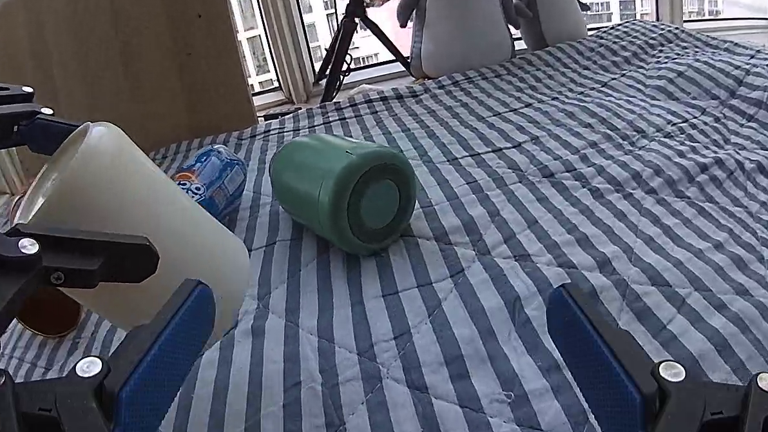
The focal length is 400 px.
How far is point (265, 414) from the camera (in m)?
0.165
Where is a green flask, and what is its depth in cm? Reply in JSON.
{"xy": [350, 190], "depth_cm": 24.5}
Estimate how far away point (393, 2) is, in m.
0.631
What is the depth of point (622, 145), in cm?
32.2
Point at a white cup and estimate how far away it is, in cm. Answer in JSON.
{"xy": [124, 178], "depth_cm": 10.3}
